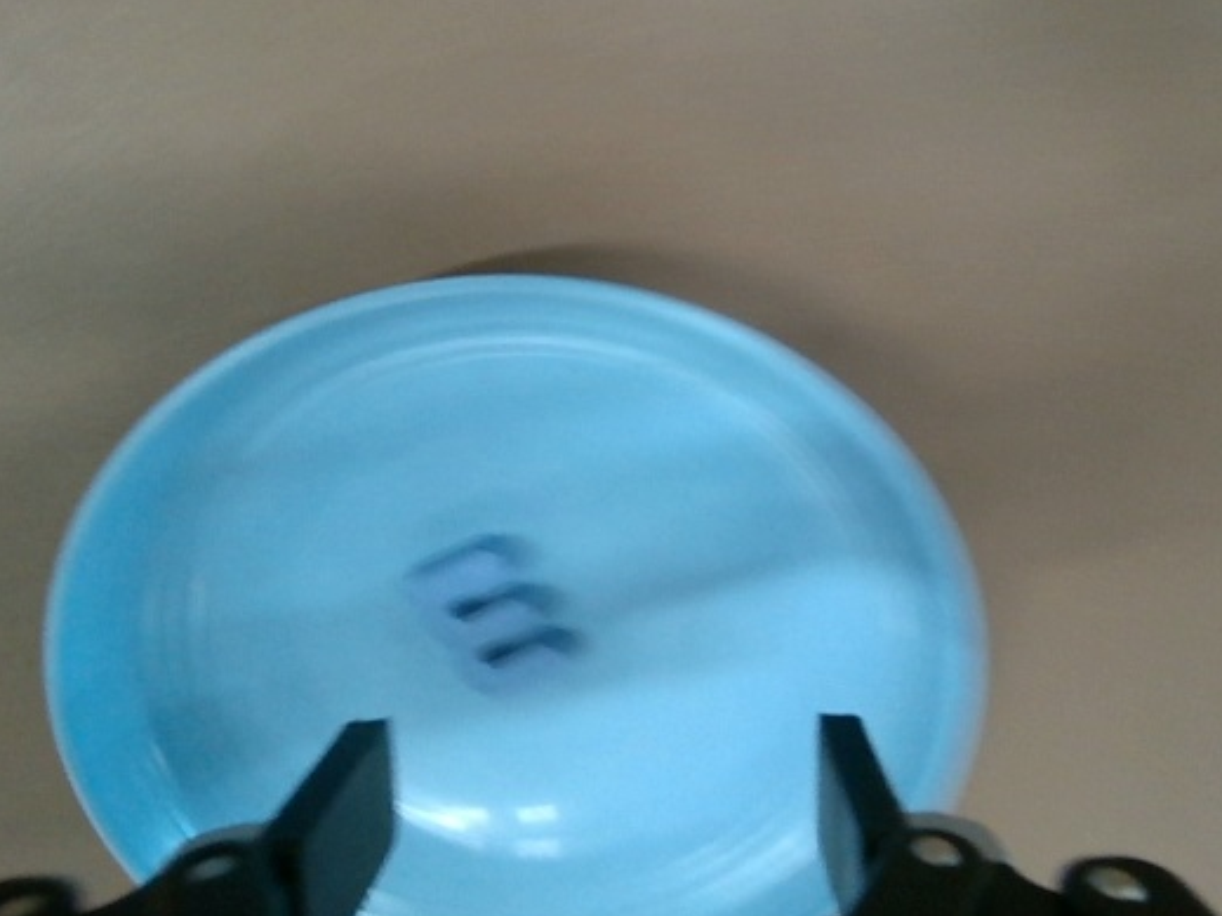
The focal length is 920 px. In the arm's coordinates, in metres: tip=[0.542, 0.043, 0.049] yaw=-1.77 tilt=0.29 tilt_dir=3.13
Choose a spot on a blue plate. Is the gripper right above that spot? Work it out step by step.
Blue plate: pixel (559, 526)
Where the gripper would land: (607, 589)
Gap right in the image ~ -0.011 m
Gap up in the image ~ 0.017 m
Image right, in the arm's axes = (cos(yaw), sin(yaw)) = (cos(-1.77), sin(-1.77)) = (-0.198, -0.980)
Image up, in the arm's axes = (-sin(yaw), cos(yaw)) = (0.980, -0.198)
Move = gap right * image right + gap up * image up = -0.011 * (-0.198, -0.980) + 0.017 * (0.980, -0.198) = (0.019, 0.007) m
New position = tip + move = (0.542, 0.043) + (0.019, 0.007) = (0.561, 0.050) m
Length of the move = sqrt(0.019**2 + 0.007**2) = 0.02025 m
Lined up (within 0.02 m)? 0.02025 >= 0.02, so no
